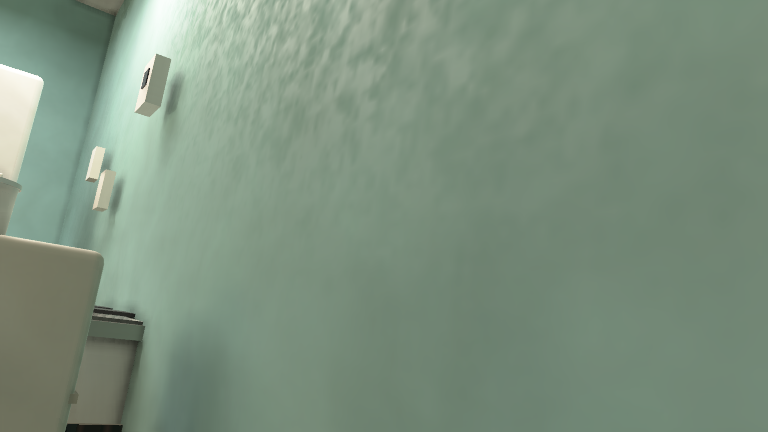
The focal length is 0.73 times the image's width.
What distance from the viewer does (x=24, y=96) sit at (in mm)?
2489

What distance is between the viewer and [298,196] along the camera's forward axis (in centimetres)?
93.1

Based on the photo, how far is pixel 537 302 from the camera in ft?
1.609

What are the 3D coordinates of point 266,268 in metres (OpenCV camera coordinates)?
(-0.203, 0.091, 0.970)

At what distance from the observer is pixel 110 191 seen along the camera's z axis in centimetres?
231.9

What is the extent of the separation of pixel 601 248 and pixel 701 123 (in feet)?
0.384

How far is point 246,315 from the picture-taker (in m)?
0.994

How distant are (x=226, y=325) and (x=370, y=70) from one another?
553 mm

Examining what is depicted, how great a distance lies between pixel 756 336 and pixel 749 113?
0.149 meters

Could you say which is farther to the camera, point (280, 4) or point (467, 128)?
point (280, 4)

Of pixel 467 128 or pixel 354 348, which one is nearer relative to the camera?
pixel 467 128

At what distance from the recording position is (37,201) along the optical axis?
12.568ft

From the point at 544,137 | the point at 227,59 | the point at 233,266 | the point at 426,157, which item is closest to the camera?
the point at 544,137

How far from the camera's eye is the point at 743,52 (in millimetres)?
395

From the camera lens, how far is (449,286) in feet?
1.922

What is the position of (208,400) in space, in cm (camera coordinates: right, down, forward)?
(-32.7, 34.4, 104.7)

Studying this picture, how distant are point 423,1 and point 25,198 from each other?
154.31 inches

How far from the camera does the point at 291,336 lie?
0.841 metres

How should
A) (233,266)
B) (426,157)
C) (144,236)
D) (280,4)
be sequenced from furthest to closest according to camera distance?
(144,236) > (280,4) > (233,266) > (426,157)

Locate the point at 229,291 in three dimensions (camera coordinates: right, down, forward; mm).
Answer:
(-298, 146, 1086)

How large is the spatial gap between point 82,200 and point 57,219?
2.485ft

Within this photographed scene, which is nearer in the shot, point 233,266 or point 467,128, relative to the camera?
point 467,128

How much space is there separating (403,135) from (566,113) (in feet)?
0.824
